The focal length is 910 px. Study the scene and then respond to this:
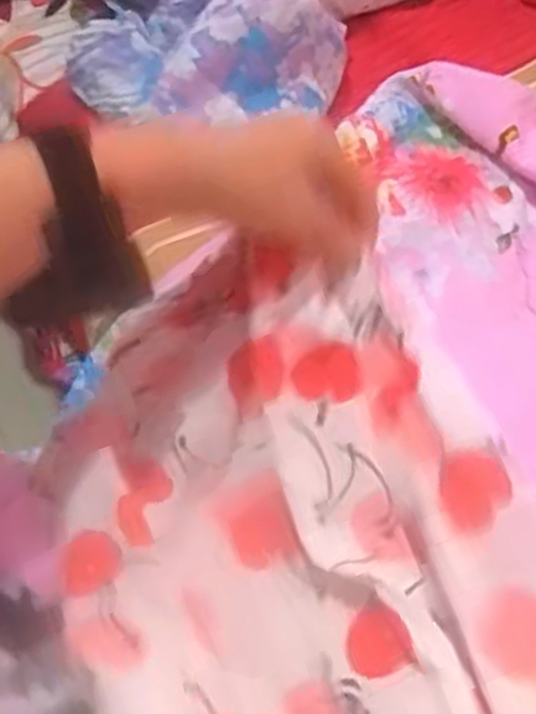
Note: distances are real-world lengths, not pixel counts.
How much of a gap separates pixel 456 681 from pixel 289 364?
161mm

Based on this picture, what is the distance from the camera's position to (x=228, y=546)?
1.571ft

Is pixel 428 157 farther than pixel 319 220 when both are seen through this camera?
Yes

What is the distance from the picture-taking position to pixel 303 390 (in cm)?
47.4

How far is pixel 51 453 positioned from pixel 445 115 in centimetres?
37.7

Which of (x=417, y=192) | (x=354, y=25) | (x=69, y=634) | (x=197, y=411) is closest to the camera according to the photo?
(x=69, y=634)

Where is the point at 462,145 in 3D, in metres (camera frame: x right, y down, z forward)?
(0.145, -0.157, 0.666)

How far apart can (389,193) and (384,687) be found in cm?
32.8

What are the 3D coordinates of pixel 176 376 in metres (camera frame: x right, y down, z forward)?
(-0.050, 0.010, 0.505)

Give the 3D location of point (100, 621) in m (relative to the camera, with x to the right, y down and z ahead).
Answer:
(-0.076, 0.118, 0.437)

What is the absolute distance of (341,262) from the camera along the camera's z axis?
479 mm

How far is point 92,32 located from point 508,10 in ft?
1.132

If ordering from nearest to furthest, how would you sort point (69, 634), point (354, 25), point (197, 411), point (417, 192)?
point (69, 634), point (197, 411), point (417, 192), point (354, 25)

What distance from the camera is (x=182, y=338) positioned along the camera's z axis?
1.672 ft

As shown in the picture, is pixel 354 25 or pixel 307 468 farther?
pixel 354 25

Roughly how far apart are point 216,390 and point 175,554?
0.276 ft

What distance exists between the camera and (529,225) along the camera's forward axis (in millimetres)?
623

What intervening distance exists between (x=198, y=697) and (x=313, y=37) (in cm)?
42.4

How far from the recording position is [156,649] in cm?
43.3

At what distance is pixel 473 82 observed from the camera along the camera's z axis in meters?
0.662

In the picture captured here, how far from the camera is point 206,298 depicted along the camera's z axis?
510 mm

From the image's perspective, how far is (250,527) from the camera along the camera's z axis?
18.99 inches

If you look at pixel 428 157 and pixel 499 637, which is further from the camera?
pixel 428 157
